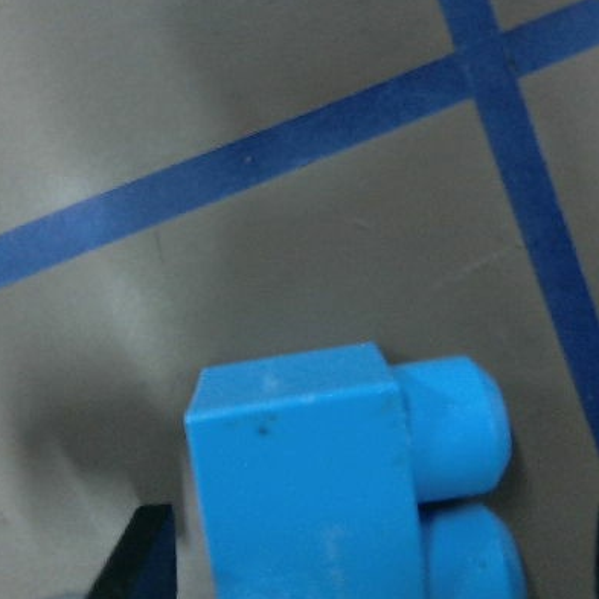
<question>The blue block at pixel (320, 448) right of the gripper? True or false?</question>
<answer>false</answer>
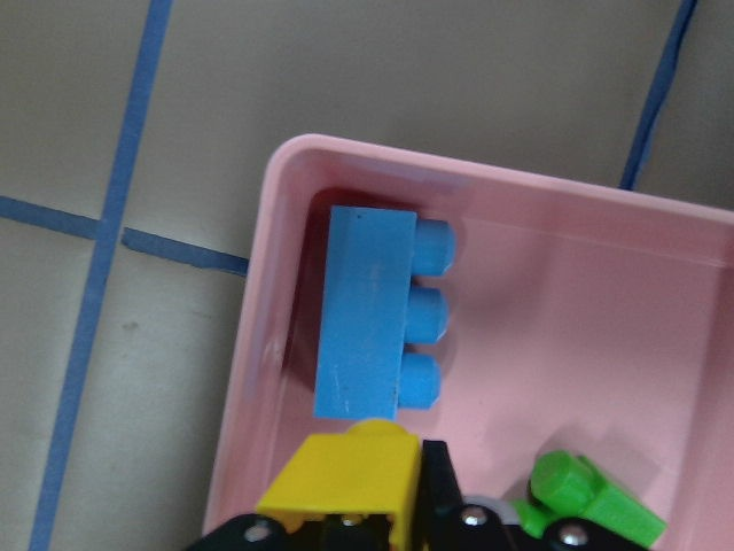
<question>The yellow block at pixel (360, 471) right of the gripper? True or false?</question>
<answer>false</answer>
